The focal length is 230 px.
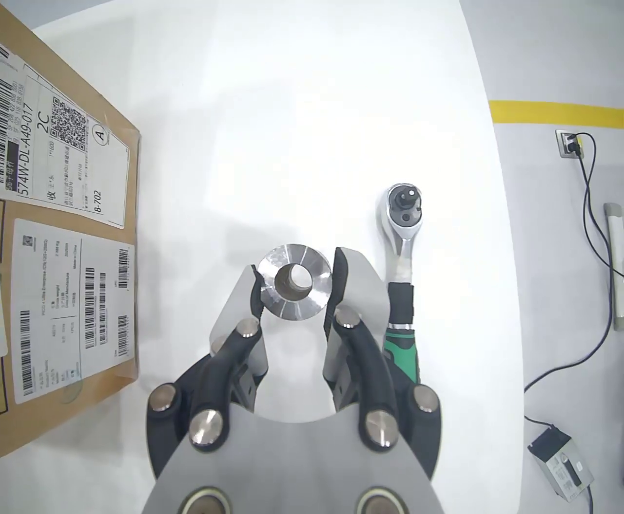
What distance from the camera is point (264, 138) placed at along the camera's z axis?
0.261 meters

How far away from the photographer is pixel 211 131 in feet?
0.866

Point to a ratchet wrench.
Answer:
(402, 272)

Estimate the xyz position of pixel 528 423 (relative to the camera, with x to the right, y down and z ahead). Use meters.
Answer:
(0.736, 0.521, 0.697)

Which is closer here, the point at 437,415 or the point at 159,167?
the point at 437,415

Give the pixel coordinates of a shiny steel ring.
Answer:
(272, 299)

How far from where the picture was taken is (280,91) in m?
0.263

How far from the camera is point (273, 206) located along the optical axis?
25.9cm

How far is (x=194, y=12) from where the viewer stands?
0.269 metres

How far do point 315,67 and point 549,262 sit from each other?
103.2 cm

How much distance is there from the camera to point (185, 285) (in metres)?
0.259

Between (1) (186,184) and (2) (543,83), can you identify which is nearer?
(1) (186,184)

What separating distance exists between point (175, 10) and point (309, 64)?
18.5 cm

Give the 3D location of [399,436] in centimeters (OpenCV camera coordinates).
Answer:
(2.8, 4.9, 6.4)

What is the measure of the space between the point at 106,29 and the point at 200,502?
0.471m

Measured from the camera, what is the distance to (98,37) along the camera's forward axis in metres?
0.273

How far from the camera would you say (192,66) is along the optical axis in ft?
0.878

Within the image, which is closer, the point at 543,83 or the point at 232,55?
the point at 232,55

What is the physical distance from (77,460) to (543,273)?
48.74 inches
